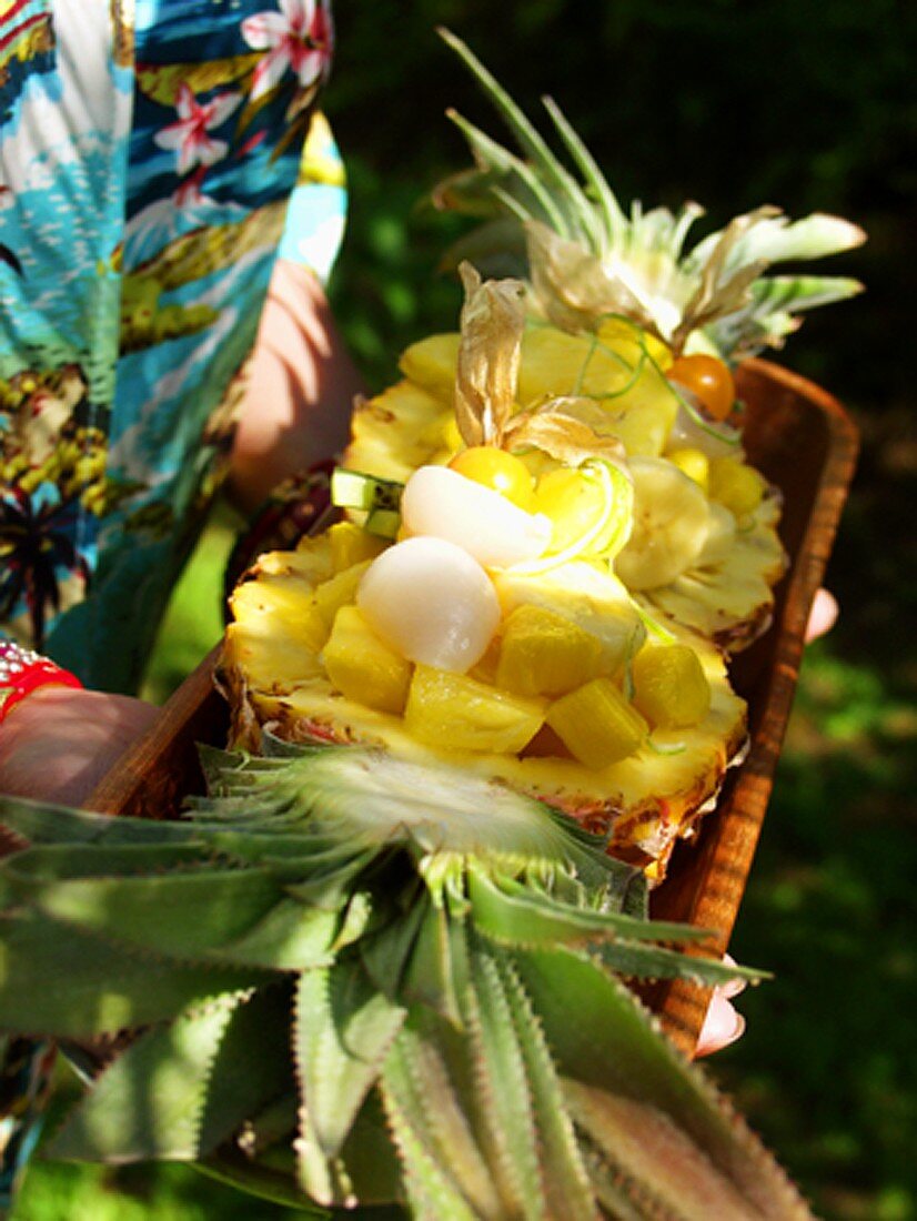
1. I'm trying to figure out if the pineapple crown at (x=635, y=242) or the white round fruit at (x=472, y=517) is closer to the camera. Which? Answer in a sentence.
The white round fruit is in front.
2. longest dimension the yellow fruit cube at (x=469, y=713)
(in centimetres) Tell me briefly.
Estimated 3 centimeters.
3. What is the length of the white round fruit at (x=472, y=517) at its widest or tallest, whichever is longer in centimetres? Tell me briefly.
Around 3 centimeters, longest side.
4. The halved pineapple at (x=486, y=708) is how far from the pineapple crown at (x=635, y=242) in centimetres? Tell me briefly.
Roughly 24 centimeters.
